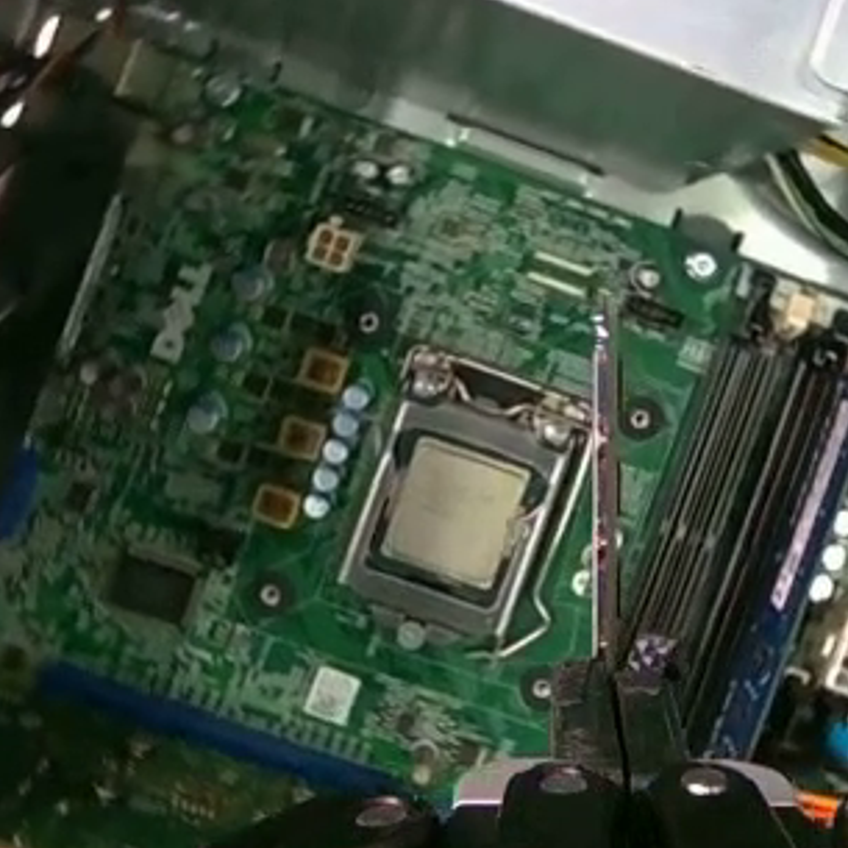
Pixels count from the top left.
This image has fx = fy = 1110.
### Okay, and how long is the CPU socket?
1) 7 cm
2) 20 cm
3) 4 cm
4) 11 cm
1

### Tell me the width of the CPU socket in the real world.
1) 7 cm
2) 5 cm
2

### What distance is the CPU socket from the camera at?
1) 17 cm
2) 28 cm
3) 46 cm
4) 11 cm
2

